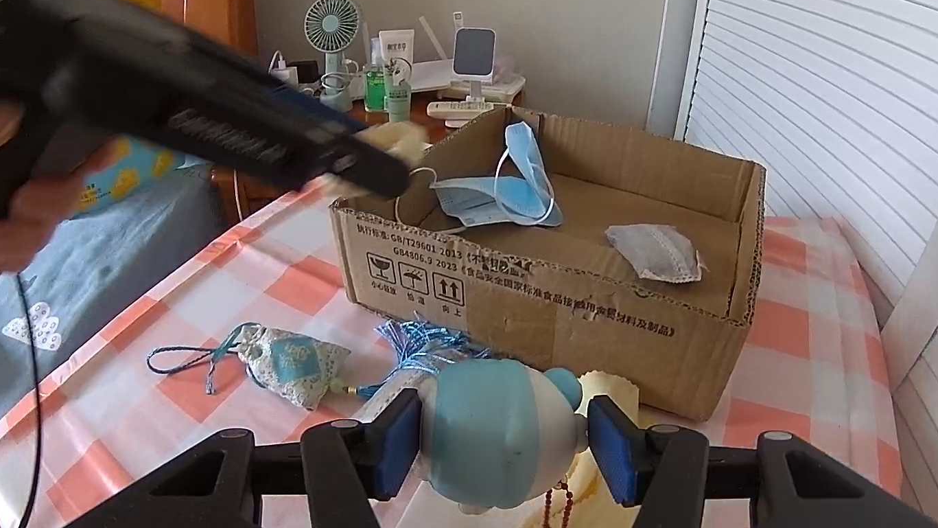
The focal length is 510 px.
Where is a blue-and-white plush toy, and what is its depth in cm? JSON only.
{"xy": [503, 432], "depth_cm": 12.1}
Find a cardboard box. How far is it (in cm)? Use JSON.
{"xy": [545, 295], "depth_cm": 26.2}
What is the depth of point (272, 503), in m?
0.221
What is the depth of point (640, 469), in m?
0.094
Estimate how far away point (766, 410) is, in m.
0.275
